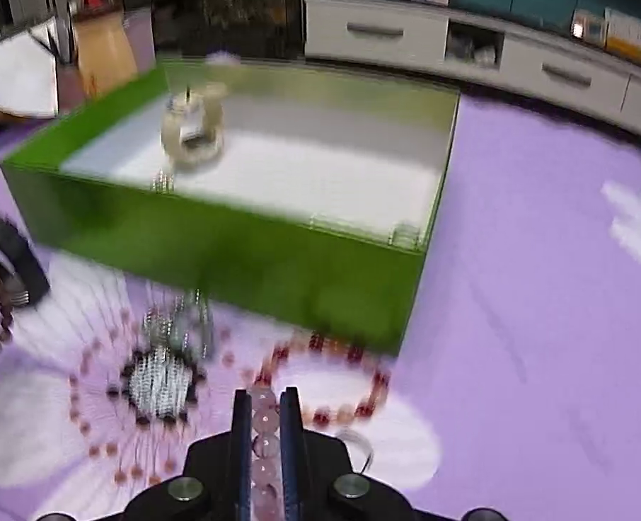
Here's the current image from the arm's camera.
Between the spot at <135, 442> and the spot at <517, 159>, the one closer to the camera is the spot at <135, 442>.
distance from the spot at <373, 408> to the spot at <538, 64> is roughly 183.6 cm
The spot at <582, 494> has a depth from the camera of 16.0 cm.
Measured from the camera, the farther of the spot at <373, 408> and the spot at <89, 270> is the spot at <89, 270>.
The photo places the spot at <116, 500> at a depth of 15.3 cm.
The spot at <538, 64> lies at roughly 152.5 cm from the camera.
